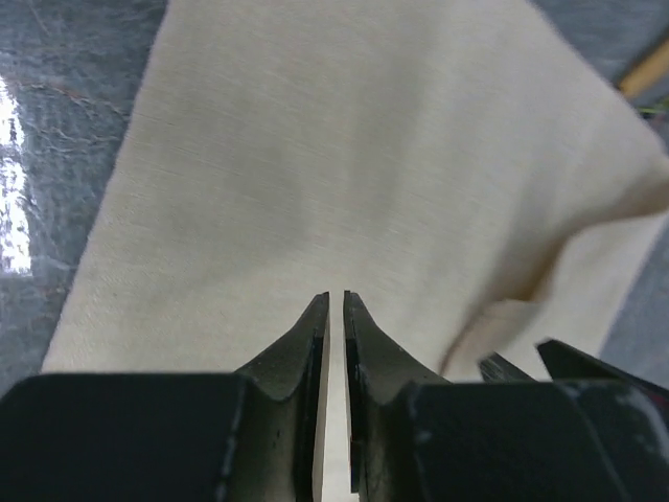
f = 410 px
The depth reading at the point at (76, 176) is 4.8 inches.
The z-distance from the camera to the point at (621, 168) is 9.1 inches.
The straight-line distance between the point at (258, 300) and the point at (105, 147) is 3.1 inches.
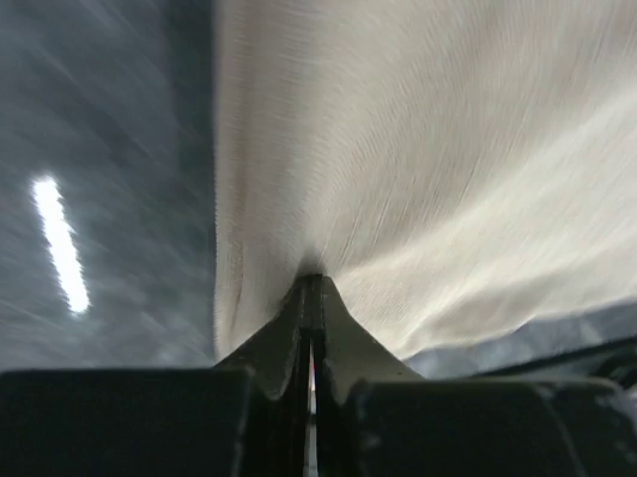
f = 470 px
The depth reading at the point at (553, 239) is 6.8 inches.
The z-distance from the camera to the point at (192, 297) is 5.6 inches.
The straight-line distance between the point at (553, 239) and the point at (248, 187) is 4.8 inches.
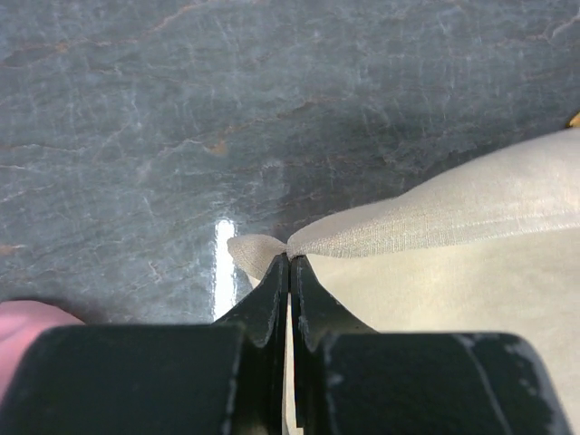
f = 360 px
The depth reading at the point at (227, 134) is 14.0 inches.
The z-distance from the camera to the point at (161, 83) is 13.8 inches.
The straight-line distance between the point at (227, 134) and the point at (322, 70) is 4.5 inches.
